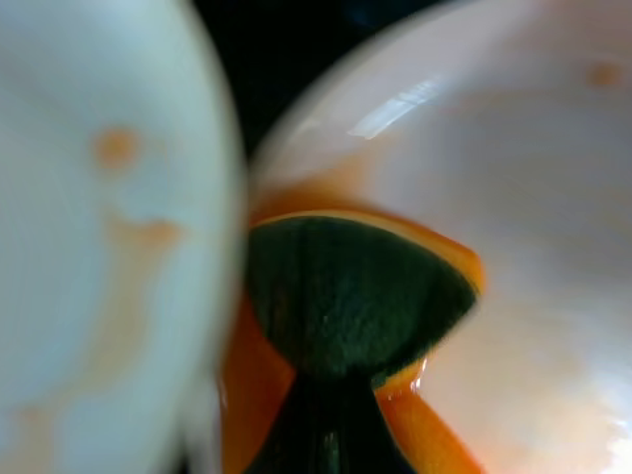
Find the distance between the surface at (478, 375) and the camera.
4.5 inches
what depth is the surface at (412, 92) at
4.5 inches
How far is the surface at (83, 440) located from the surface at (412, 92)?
4.7 inches
